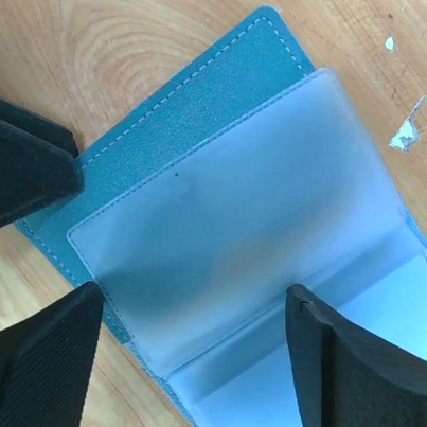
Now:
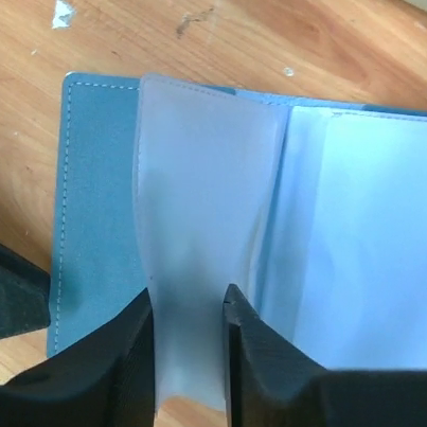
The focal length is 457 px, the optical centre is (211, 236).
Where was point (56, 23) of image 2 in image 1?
[395, 142]
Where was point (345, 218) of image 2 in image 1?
out of view
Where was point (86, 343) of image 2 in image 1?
on the gripper
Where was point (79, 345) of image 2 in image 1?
on the gripper
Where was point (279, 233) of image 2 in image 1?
out of view
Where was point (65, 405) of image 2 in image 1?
on the gripper
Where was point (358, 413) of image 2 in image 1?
on the gripper
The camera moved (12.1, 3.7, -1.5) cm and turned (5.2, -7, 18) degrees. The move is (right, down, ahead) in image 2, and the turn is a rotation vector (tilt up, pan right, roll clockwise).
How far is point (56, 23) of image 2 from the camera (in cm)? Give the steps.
Match in image 1: (395, 142)
Lens distortion: small
Corrected for the turn = (395, 142) rotated by (-5.2, 7, -18) degrees = (424, 118)
Parallax in x = 424 - 56 = 368 px
Pixels from centre = 424 - 211 = 213 px
Depth = (focal length * move right - pixels from centre * move ahead) / parallax = (457 * 12.1 - 213 * (-1.5)) / 368 = (5529.7 - (-319.5)) / 368 = 5849.2 / 368 = 15.9 cm
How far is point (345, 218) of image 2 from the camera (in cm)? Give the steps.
Match in image 1: out of view, so can't triangulate
Depth ~ 14.9 cm
